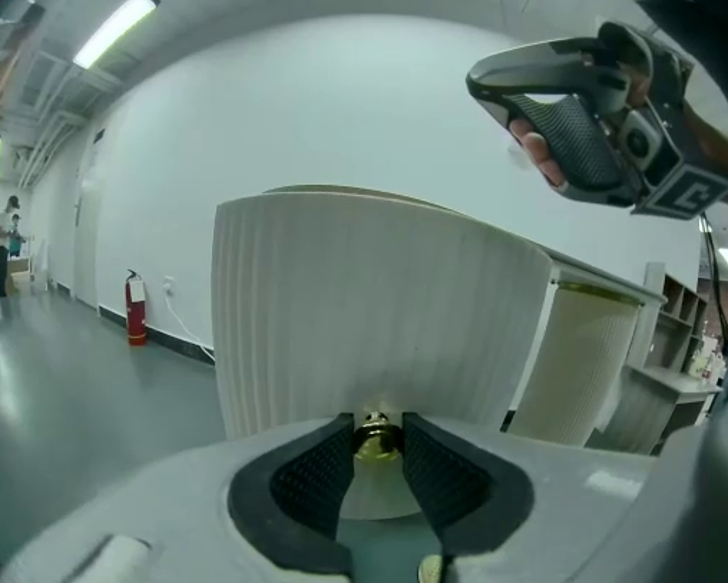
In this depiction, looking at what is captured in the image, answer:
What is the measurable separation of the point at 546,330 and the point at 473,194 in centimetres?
61.4

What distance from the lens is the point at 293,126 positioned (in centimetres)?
90.4

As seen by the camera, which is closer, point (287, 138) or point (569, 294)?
point (569, 294)

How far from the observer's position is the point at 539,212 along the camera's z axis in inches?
30.37

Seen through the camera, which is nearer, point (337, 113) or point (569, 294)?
point (569, 294)

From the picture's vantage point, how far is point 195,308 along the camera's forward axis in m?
1.08

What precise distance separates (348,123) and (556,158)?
1.03 metres

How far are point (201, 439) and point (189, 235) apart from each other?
103.8 centimetres

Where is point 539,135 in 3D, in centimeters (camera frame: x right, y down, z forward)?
(11.3, -10.8, 10.1)

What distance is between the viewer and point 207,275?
3.431 feet

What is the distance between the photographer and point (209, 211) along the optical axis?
3.326ft

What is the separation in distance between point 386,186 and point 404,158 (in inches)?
6.00

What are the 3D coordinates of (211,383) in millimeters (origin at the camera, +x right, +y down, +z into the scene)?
(-827, 471, 982)

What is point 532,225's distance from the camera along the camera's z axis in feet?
2.57

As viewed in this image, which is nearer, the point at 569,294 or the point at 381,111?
the point at 569,294

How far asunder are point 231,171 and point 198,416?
120.9 centimetres

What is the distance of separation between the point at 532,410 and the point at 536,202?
86.8cm

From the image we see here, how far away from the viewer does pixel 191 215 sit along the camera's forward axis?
1.04 m

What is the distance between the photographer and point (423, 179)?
2.758ft

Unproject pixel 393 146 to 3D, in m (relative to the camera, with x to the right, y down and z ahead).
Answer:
(0.115, -0.627, 0.844)

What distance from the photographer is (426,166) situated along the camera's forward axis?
32.76 inches
